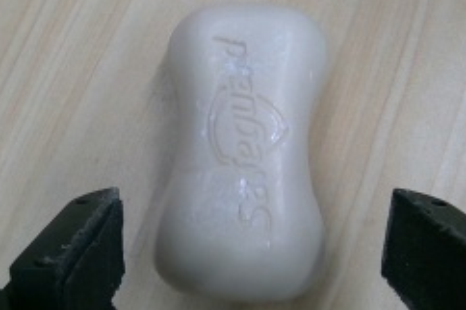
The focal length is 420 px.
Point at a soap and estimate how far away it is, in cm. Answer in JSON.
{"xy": [247, 147], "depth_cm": 11.6}
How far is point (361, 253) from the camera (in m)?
0.138
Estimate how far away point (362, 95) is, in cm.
14.8
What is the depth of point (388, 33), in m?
0.152
